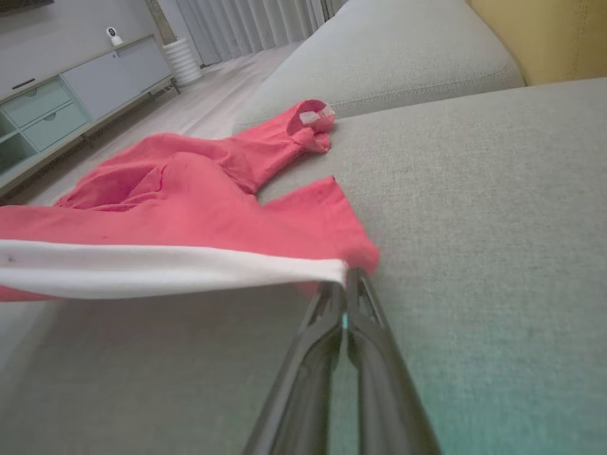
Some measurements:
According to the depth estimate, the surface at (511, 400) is 10.5 cm from the camera.
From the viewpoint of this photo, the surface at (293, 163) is 30.3 cm away.
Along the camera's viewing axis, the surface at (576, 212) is 15.2 cm out.
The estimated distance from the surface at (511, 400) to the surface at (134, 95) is 304.5 cm.
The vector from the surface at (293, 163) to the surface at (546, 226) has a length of 21.3 cm.
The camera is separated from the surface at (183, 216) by 22.4 cm.
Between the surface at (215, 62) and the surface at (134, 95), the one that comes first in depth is the surface at (134, 95).
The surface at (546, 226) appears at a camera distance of 15.3 cm.
